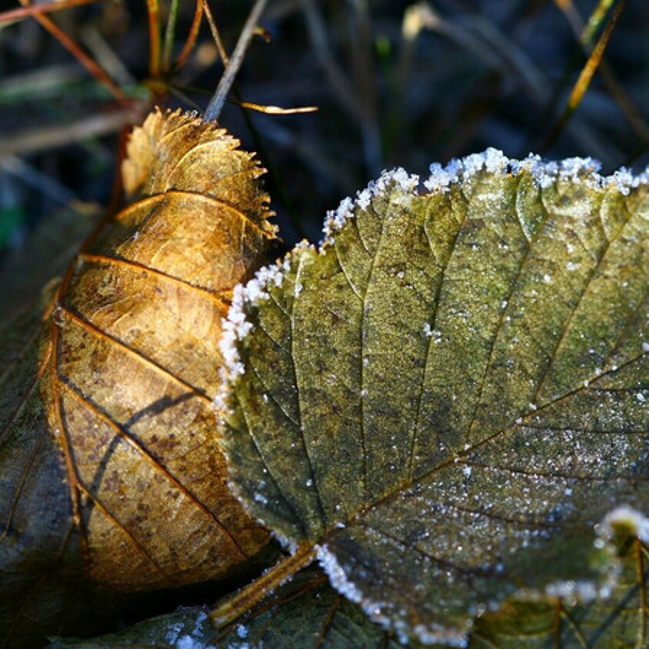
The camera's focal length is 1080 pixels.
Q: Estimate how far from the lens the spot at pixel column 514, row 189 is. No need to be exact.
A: 11 cm
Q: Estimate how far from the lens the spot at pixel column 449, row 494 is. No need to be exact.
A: 10 cm
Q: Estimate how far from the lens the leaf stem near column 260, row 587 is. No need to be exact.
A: 10 cm
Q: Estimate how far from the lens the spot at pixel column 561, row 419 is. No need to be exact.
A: 10 cm
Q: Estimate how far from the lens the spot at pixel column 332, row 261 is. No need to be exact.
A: 11 cm
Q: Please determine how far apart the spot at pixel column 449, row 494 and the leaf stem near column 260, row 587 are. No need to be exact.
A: 2 cm
